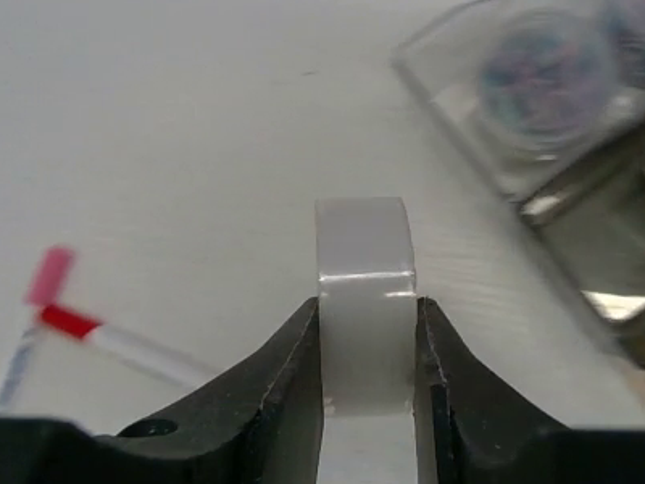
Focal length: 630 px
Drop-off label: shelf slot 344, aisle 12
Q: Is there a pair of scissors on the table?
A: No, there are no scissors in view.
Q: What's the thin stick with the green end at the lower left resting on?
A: The end of that stick is red, not green, and it's lying on the white surface.
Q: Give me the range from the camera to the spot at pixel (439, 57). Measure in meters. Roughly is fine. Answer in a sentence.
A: The spot at pixel (439, 57) sits about 0.32m away.
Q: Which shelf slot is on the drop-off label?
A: Slot 344
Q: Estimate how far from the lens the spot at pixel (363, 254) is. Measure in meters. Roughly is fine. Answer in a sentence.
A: It's roughly 0.15m from the lens.
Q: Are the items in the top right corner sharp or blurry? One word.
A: Blurry
